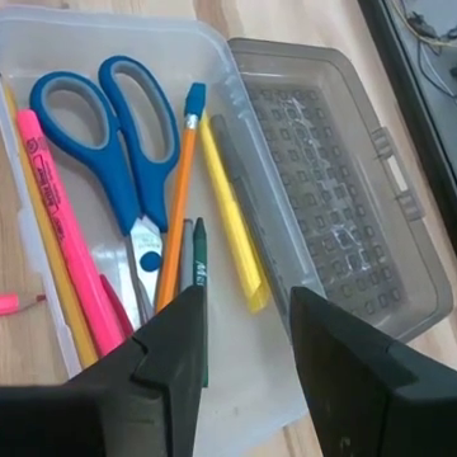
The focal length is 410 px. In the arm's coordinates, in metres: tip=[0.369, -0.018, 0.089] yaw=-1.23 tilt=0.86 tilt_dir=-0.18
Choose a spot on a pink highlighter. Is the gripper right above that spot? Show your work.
Pink highlighter: at (62, 229)
Going straight down, the gripper lands at: (118, 339)
Gap right in the picture: about -0.034 m
Gap up in the picture: about 0.046 m
Picture right, in the arm's axes = (cos(yaw), sin(yaw)) = (cos(-1.23), sin(-1.23)) = (0.334, -0.942)
Picture up, in the arm's axes = (-sin(yaw), cos(yaw)) = (0.942, 0.334)
Move = gap right * picture right + gap up * picture up = -0.034 * (0.334, -0.942) + 0.046 * (0.942, 0.334) = (0.032, 0.047) m
Goal = tip + move = (0.369, -0.018) + (0.032, 0.047) = (0.401, 0.029) m
Distance to move = sqrt(0.032^2 + 0.047^2) = 0.057 m
Lined up (within 0.02 m)? 0.057 >= 0.02, so no
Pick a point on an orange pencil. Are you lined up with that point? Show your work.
Orange pencil: at (180, 191)
Going straight down, the gripper lands at: (118, 339)
Gap right in the picture: about 0.023 m
Gap up in the picture: about 0.078 m
Picture right, in the arm's axes = (cos(yaw), sin(yaw)) = (cos(-1.23), sin(-1.23)) = (0.334, -0.942)
Picture up, in the arm's axes = (-sin(yaw), cos(yaw)) = (0.942, 0.334)
Move = gap right * picture right + gap up * picture up = 0.023 * (0.334, -0.942) + 0.078 * (0.942, 0.334) = (0.081, 0.004) m
Goal = tip + move = (0.369, -0.018) + (0.081, 0.004) = (0.450, -0.014) m
Distance to move = sqrt(0.081^2 + 0.004^2) = 0.081 m
Lined up (within 0.02 m)? 0.081 >= 0.02, so no
